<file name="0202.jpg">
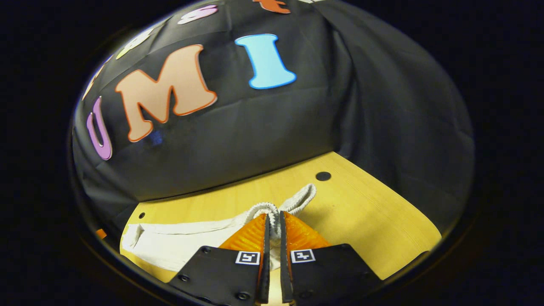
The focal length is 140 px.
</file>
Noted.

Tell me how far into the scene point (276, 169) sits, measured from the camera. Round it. about 55 cm
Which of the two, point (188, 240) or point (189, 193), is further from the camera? point (189, 193)
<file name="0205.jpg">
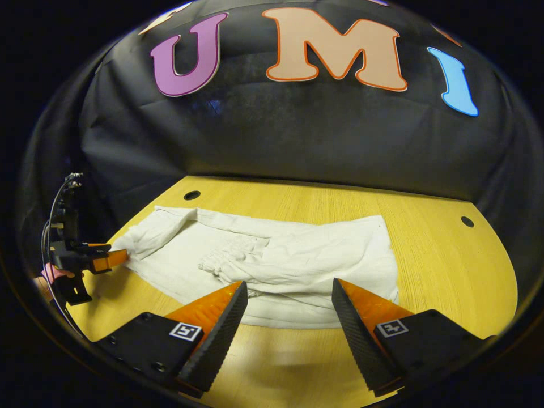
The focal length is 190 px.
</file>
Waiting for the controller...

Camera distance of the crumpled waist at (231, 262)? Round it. about 23 cm
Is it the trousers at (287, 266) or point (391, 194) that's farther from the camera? point (391, 194)
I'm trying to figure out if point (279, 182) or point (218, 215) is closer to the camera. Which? point (218, 215)
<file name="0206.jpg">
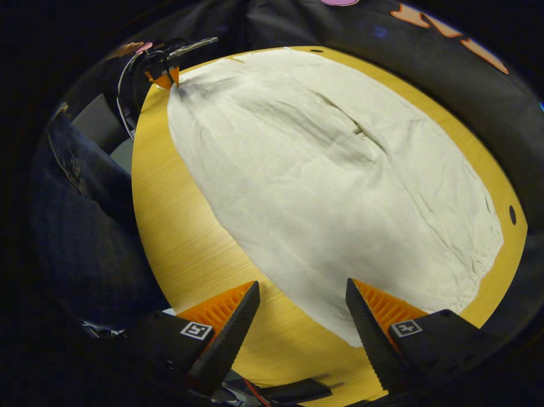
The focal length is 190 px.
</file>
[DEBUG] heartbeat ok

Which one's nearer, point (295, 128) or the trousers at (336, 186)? the trousers at (336, 186)
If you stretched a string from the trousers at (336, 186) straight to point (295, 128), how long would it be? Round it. about 12 cm
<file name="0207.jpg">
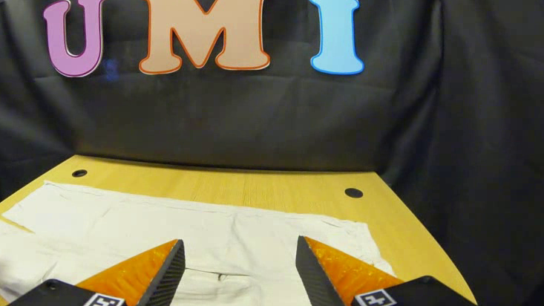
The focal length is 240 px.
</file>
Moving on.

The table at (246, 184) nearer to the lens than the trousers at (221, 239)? no
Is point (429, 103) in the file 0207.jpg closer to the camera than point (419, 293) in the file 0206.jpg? no
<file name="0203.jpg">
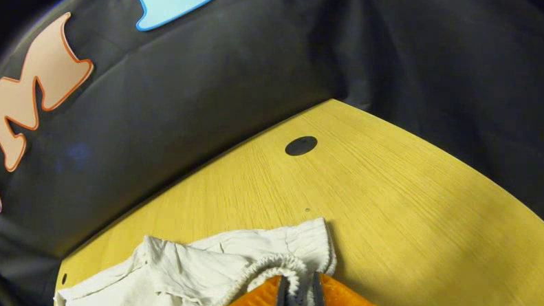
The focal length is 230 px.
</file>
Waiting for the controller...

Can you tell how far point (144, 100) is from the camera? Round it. about 36 cm
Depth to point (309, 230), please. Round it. about 19 cm
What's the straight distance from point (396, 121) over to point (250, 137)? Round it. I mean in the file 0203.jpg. about 39 cm
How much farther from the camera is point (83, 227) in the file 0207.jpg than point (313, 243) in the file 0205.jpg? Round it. 8 cm
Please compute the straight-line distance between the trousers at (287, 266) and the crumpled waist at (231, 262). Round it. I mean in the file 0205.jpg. about 8 cm
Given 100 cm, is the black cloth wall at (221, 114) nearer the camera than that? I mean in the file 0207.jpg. yes
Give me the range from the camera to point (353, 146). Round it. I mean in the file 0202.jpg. about 57 cm
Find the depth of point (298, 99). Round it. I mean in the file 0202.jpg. about 43 cm
